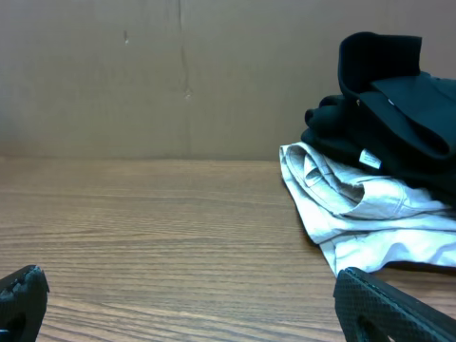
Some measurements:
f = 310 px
The camera sees the black garment at (415, 117) at a depth of 31 cm.
Relative to the jaws, the side-to-side position of the black garment at (415, 117) is 22 cm right.
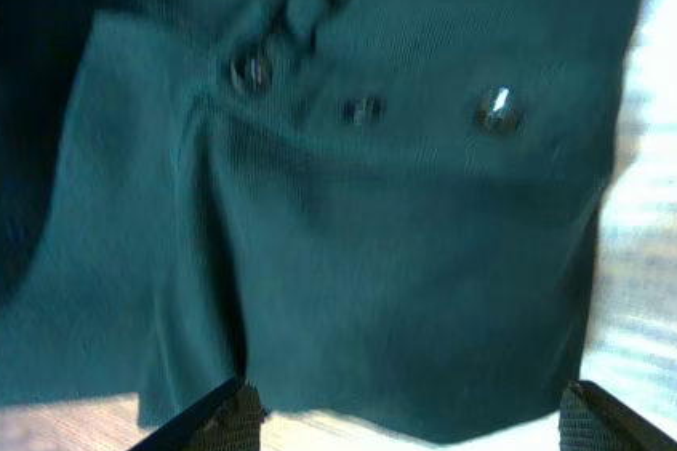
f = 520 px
The camera sees the garment at (282, 152) at a depth of 20 cm.
Relative to the jaws, the side-to-side position of the garment at (282, 152) is 5 cm left.
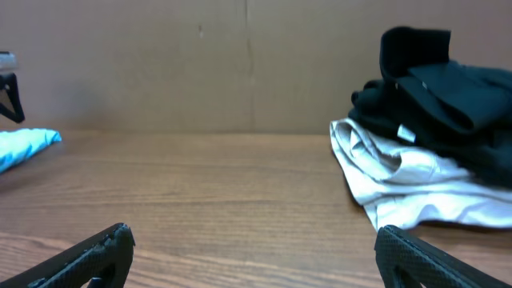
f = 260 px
The camera sees the black garment at (445, 98) at a depth of 30 cm.
Relative to the jaws, the side-to-side position of the black garment at (445, 98) is 22 cm right.
